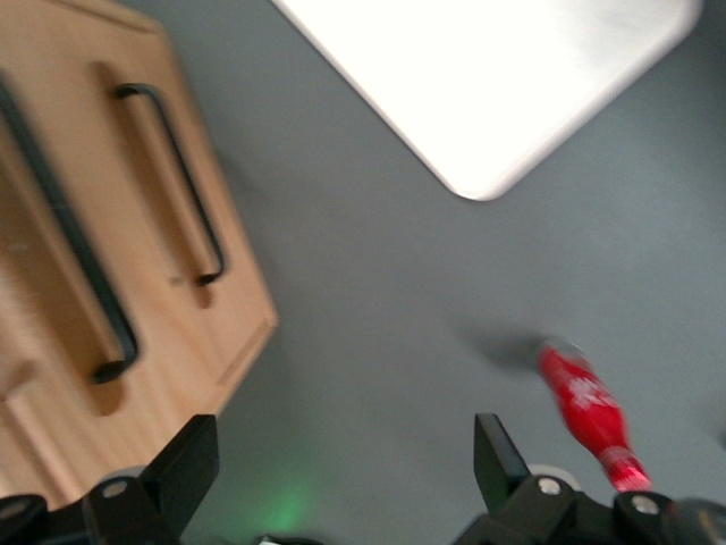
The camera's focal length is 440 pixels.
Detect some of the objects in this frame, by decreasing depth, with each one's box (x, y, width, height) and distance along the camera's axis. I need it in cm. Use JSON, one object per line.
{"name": "white board", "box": [273, 0, 428, 200], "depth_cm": 43.2}
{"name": "red bottle", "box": [539, 341, 113, 151], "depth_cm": 40.1}
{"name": "wooden cabinet", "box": [0, 0, 276, 506], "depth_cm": 31.0}

